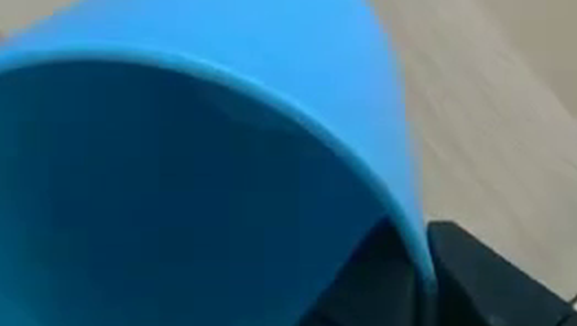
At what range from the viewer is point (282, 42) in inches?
3.93

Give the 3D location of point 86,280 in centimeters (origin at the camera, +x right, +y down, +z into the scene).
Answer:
(-3.6, 2.1, 13.6)

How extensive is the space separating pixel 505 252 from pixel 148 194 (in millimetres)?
116

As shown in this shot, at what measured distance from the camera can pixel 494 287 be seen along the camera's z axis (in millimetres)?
81

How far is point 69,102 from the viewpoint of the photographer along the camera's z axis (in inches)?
5.45

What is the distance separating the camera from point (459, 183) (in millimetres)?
214

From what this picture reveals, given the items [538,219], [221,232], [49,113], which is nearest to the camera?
[49,113]

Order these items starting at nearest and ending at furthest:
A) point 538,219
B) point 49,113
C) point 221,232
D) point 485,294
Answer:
point 485,294
point 49,113
point 221,232
point 538,219

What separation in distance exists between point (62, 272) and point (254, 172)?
0.05 meters

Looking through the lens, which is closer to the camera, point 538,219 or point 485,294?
point 485,294

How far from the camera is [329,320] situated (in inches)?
2.88

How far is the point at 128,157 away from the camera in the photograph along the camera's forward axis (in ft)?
0.50

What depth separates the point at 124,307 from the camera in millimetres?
138

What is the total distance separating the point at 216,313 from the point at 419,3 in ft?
0.37

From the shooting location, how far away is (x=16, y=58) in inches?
3.26

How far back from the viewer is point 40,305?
127 mm

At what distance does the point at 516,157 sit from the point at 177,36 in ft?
0.49

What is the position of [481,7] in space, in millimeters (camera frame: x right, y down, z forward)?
(57, -46, 205)

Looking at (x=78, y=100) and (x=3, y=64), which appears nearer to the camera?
(x=3, y=64)

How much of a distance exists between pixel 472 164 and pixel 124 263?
11.3 cm

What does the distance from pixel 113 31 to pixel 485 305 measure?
53 millimetres

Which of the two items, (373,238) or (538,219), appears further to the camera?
(538,219)

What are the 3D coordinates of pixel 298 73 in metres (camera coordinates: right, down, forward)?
(0.001, -0.011, 0.091)
